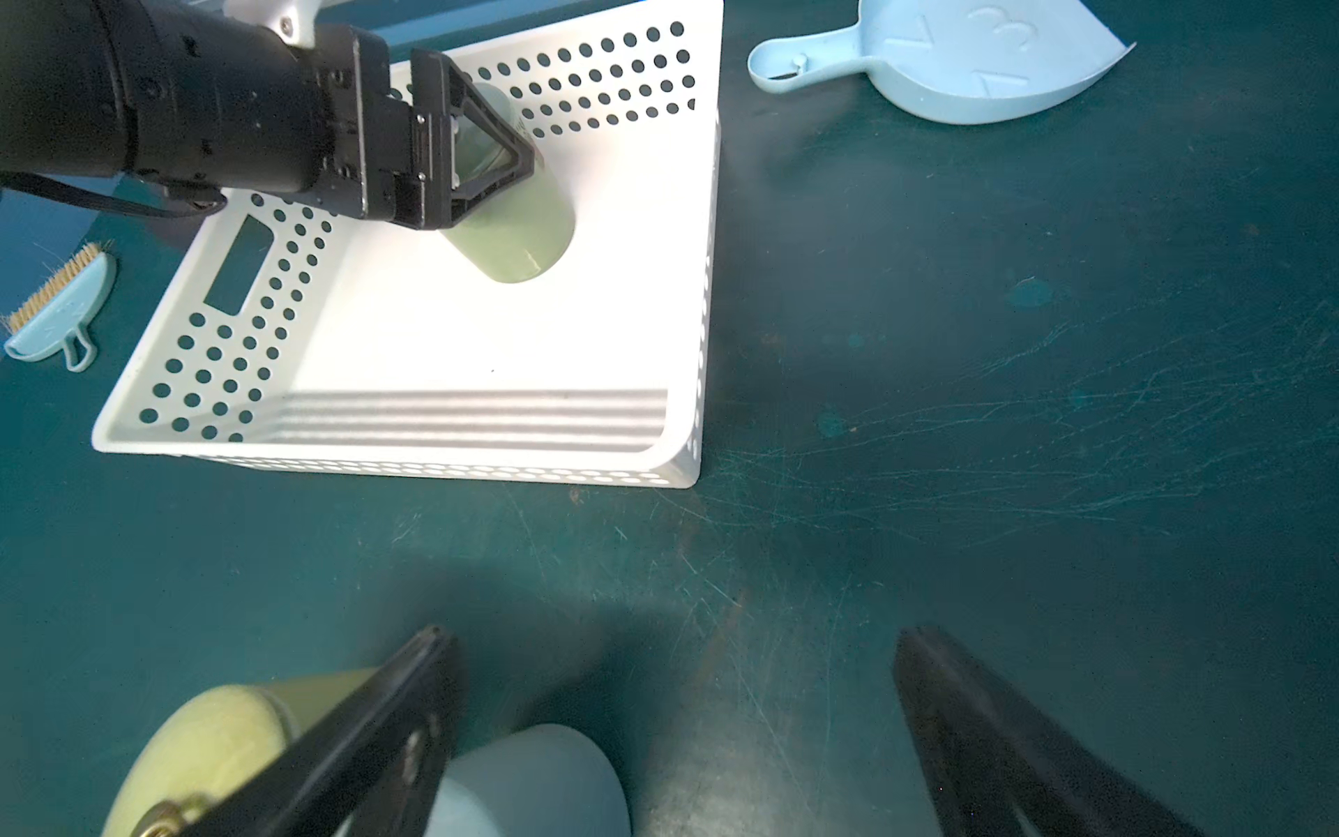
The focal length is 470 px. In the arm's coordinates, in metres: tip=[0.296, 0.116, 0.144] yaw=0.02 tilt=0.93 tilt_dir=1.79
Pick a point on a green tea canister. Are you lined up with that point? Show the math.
Green tea canister: pixel (525, 233)
Where the gripper would land if lowered straight down: (757, 654)
Gap right in the picture ≈ -0.126 m
Gap up in the picture ≈ 0.221 m
Picture right, in the arm's axes = (cos(yaw), sin(yaw)) = (cos(0.02), sin(0.02)) = (1.000, 0.020)
Picture up, in the arm's axes = (-sin(yaw), cos(yaw)) = (-0.020, 1.000)
Move = gap right · picture right + gap up · picture up = -0.126 · (1.000, 0.020) + 0.221 · (-0.020, 1.000) = (-0.130, 0.218) m
Goal = tip + move = (0.296, 0.116) + (-0.130, 0.218) = (0.166, 0.334) m
Length of the move = √((-0.130)² + 0.218²) = 0.254 m
Lined up (within 0.02 m)? 0.254 ≥ 0.02, so no
